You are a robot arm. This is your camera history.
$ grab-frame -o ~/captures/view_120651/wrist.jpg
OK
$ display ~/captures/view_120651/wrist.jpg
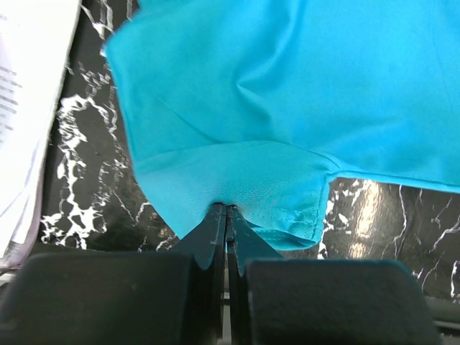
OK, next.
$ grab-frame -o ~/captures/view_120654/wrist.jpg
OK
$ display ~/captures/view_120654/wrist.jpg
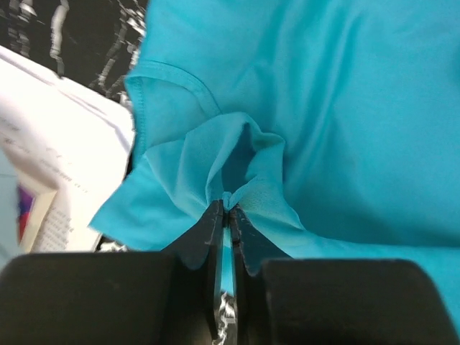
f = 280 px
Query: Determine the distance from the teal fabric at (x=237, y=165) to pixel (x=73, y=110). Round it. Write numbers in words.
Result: Eighteen centimetres
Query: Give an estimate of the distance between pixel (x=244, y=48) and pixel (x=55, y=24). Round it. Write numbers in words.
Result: Nineteen centimetres
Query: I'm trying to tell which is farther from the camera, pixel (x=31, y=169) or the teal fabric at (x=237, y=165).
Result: Pixel (x=31, y=169)
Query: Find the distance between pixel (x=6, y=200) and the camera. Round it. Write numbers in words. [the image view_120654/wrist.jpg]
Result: Twenty-five centimetres
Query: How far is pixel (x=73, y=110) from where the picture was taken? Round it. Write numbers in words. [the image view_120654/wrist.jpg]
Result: Twenty-seven centimetres
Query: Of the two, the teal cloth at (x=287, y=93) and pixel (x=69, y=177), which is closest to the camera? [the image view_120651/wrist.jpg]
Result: The teal cloth at (x=287, y=93)
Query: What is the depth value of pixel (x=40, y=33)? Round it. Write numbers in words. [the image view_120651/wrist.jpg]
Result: Twenty-four centimetres
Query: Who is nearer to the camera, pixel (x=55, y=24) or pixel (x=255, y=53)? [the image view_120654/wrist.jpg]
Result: Pixel (x=255, y=53)
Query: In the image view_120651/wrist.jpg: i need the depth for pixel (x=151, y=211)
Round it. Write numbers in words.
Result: Twenty-nine centimetres
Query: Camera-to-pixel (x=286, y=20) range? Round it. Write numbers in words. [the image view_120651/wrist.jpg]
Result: Twenty-three centimetres
